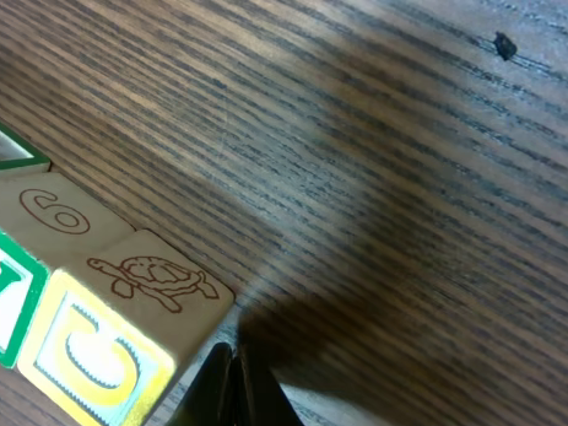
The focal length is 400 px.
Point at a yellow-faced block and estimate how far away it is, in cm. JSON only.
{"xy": [134, 307], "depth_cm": 7.6}
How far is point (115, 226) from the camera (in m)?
0.098
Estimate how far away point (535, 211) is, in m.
0.073
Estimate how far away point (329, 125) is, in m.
0.081
